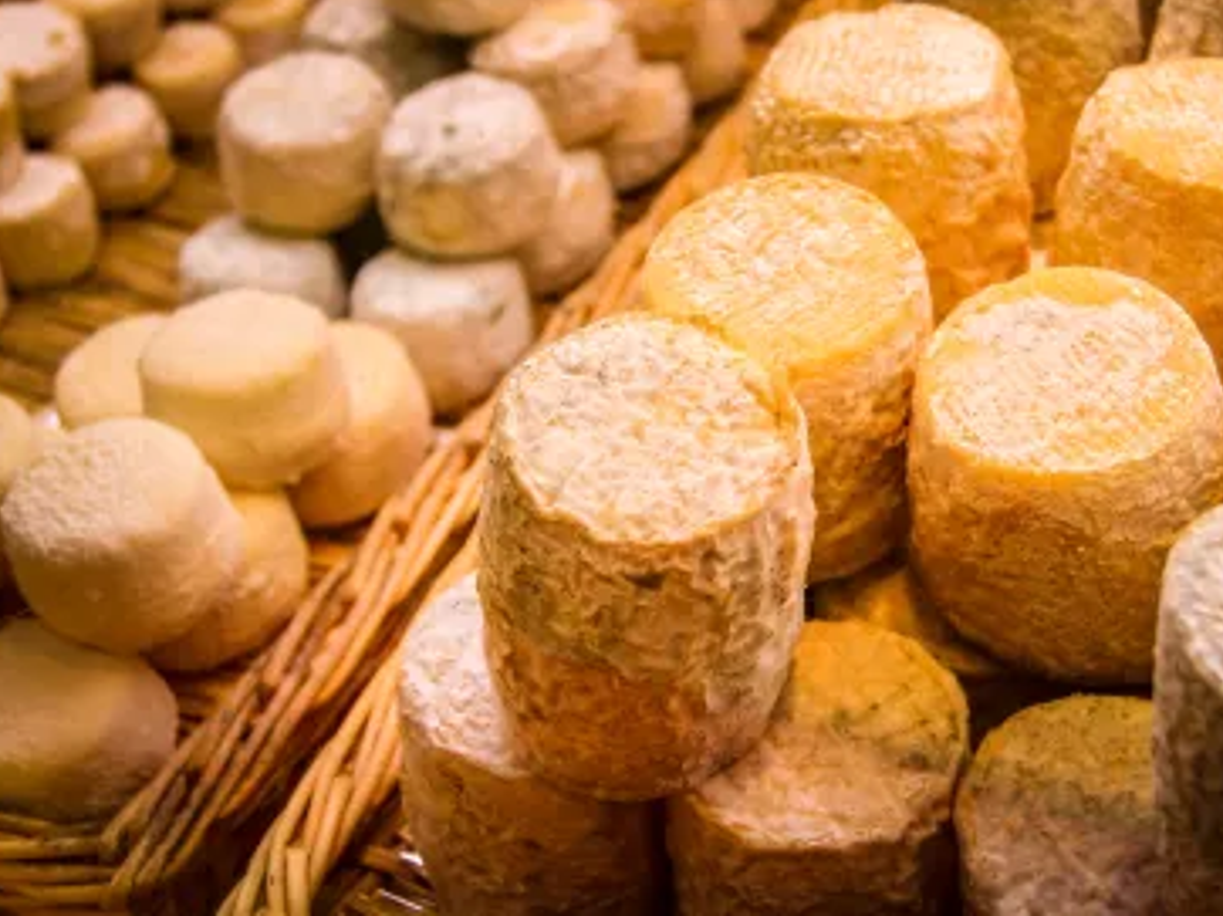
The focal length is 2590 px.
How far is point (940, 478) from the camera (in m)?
0.537
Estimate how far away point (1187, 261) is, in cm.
58.9
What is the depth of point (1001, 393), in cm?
54.0
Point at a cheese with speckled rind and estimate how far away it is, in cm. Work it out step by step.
Pixel: (643, 556)
Endpoints: (630, 799), (653, 316)
Apparent size = √((653 - 630)² + (799 - 316)²) = 484 px
True size ≈ 9.3 cm
Depth = focal length × true size / apparent size = 2590 × 9.3 / 484 = 49.8 cm
